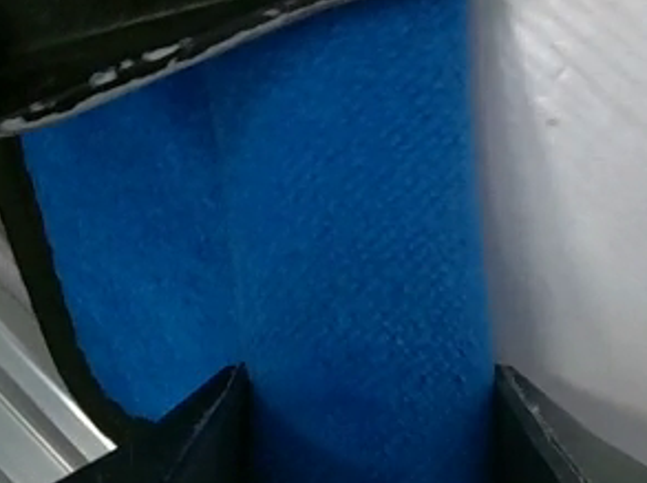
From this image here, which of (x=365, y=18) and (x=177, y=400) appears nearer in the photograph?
(x=365, y=18)

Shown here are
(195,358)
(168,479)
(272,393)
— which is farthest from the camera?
(195,358)

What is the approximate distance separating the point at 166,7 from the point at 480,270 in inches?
2.43

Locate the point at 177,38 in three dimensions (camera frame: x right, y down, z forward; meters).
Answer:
(-0.018, -0.025, 0.111)

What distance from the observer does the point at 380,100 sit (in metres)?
0.129

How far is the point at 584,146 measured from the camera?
0.131m

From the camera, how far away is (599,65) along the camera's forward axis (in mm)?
127

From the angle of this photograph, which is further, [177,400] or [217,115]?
[177,400]

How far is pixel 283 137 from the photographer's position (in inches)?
5.18

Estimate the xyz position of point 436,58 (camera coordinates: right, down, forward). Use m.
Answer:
(0.017, -0.027, 0.130)

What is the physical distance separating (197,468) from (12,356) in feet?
0.441

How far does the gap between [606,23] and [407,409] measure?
6.4 cm

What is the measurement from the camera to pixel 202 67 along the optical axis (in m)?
0.141

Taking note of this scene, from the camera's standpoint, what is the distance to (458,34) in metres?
0.132

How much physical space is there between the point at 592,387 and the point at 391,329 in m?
0.037

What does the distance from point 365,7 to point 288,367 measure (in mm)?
55

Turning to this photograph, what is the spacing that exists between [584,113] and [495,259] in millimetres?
28

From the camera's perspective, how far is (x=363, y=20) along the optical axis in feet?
0.417

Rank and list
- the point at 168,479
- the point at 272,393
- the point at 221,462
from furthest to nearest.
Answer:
the point at 272,393
the point at 221,462
the point at 168,479

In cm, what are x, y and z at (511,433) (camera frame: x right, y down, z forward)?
(2.7, 2.8, 12.4)

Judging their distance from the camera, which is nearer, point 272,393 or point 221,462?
point 221,462

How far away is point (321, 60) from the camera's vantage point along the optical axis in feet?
0.421

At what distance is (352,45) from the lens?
128 millimetres
